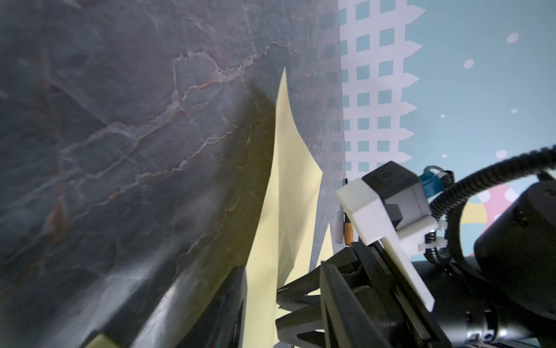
Q: The yellow paper @ column 288, row 213, left or right of the fingertips, and how much (inches)?
A: Right by 0.3 inches
Q: What forward distance along the gripper's axis separates the fingertips from the yellow paper @ column 288, row 213 (inches)?
A: 3.7 inches
